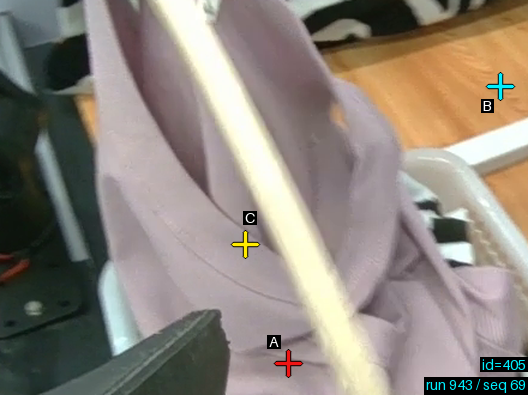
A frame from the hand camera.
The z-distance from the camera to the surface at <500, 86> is 0.746 metres.
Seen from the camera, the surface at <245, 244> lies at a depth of 0.396 metres.
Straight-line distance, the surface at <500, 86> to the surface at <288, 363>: 0.426 metres.
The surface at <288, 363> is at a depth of 0.445 metres.
